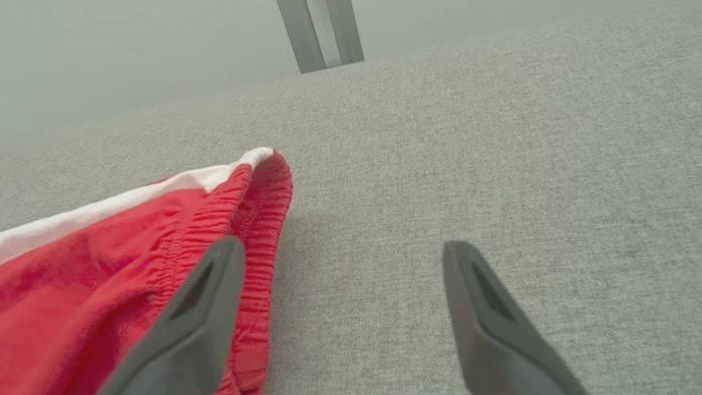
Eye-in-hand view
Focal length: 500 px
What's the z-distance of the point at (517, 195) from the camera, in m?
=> 0.222
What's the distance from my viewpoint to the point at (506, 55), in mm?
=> 343
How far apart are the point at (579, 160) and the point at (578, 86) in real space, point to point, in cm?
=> 7.2
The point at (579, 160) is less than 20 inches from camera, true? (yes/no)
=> yes
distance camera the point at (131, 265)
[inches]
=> 6.8
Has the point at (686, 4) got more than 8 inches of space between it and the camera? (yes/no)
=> yes
